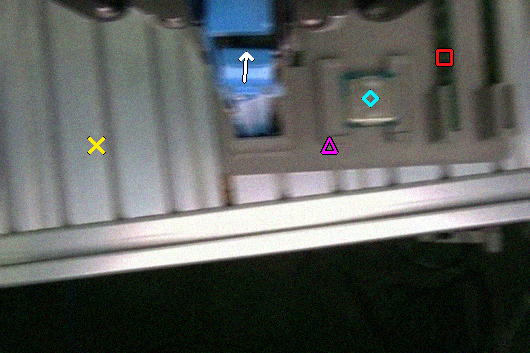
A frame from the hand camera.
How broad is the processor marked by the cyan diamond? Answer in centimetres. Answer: 3.6cm
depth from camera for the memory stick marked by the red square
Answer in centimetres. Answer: 25.7cm
